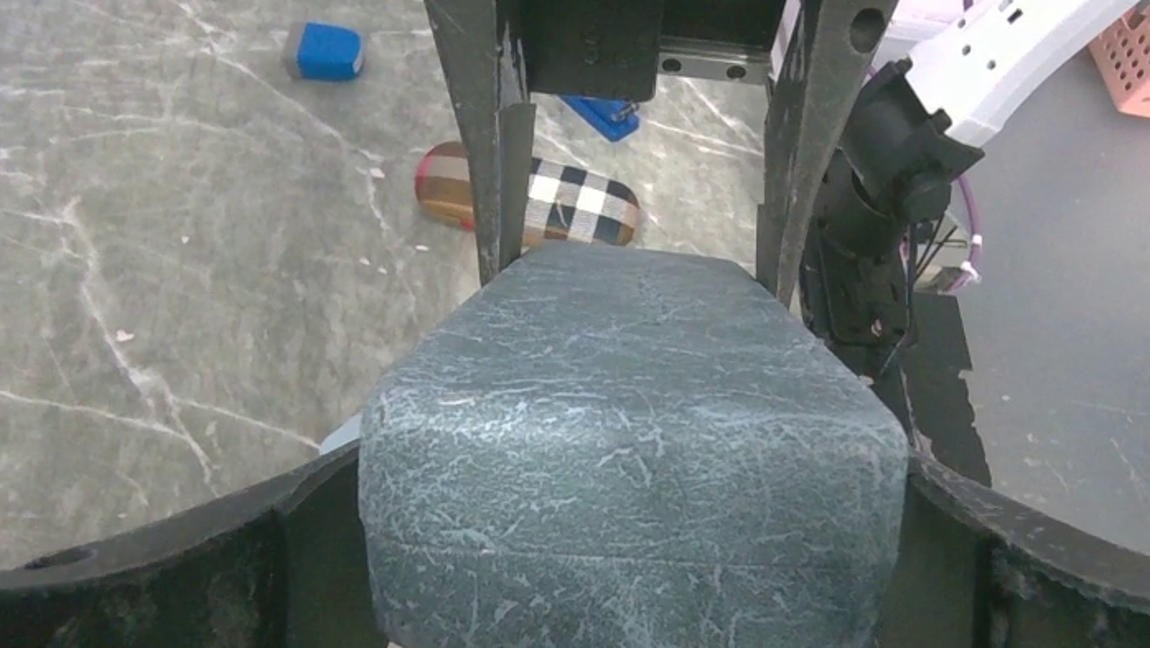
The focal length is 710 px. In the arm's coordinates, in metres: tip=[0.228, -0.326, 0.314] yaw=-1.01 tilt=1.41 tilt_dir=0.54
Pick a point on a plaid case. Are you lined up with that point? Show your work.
Plaid case: at (584, 206)
Spot straight below the gripper: (633, 430)
Offset right in the image ≈ -0.008 m
Offset up in the image ≈ 0.274 m
Image right, in the arm's axes = (cos(yaw), sin(yaw)) = (cos(-1.01), sin(-1.01)) = (0.532, -0.847)
Image up, in the arm's axes = (-sin(yaw), cos(yaw)) = (0.847, 0.532)
Move = offset right × image right + offset up × image up = -0.008 × (0.532, -0.847) + 0.274 × (0.847, 0.532) = (0.228, 0.153) m
New position = tip + move = (0.228, -0.326) + (0.228, 0.153) = (0.456, -0.173) m
Distance to move = √(0.228² + 0.153²) = 0.275 m
Lined up (within 0.02 m)? 0.275 ≥ 0.02, so no
